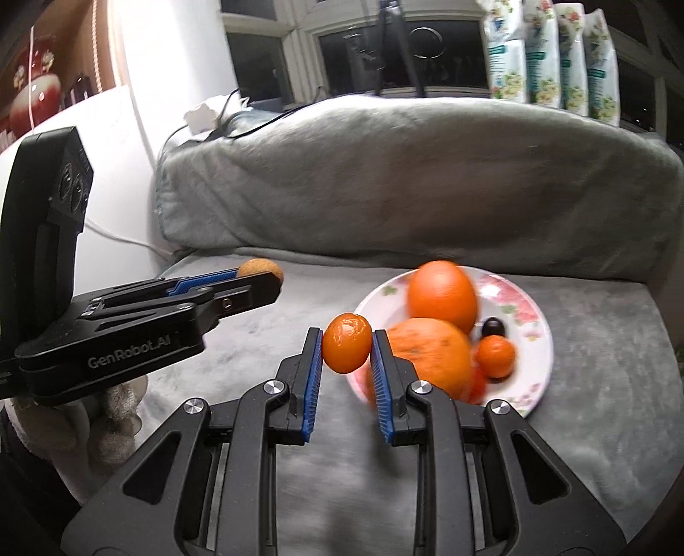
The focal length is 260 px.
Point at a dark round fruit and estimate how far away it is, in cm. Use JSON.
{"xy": [492, 327], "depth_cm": 20.0}
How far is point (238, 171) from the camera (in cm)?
31.7
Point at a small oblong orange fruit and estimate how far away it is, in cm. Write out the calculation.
Position in the image: (347, 336)
Edge pixels: (346, 313), (346, 373)
Span in pixels = 373 - 313 = 60 px
Actual span: about 2.8 cm
Distance = focal length * actual span / span in pixels = 260 * 2.8 / 60 = 12.1 cm
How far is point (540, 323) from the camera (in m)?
0.181
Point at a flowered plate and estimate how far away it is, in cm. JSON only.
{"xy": [502, 300], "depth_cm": 22.4}
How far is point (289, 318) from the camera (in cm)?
29.2
